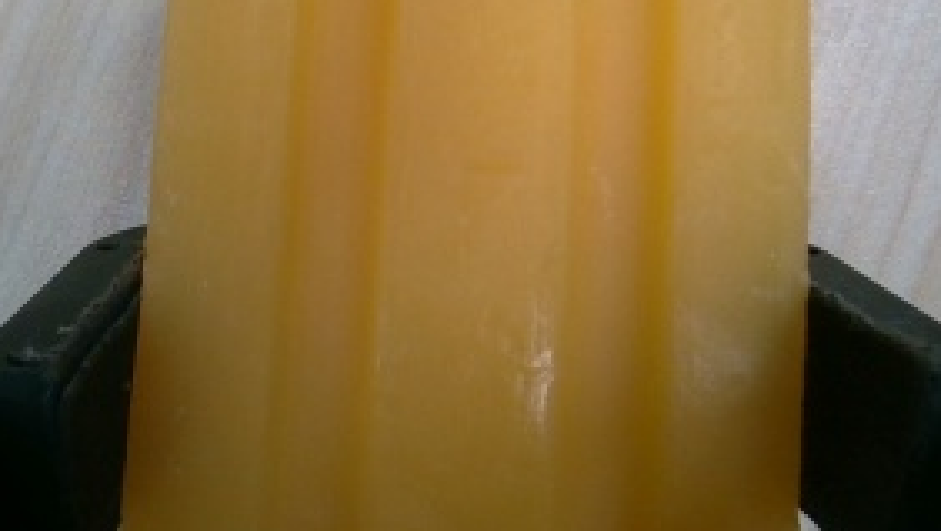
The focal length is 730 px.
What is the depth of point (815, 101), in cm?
10.8
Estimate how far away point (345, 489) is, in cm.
6.6
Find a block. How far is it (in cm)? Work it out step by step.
Location: (475, 255)
Edges: (147, 229), (804, 251)
Span in pixels = sqrt((804 - 147)^2 + (251 - 229)^2) = 657 px
Actual span: about 6.2 cm
Depth = focal length * actual span / span in pixels = 730 * 6.2 / 657 = 6.9 cm
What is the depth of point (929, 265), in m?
0.106
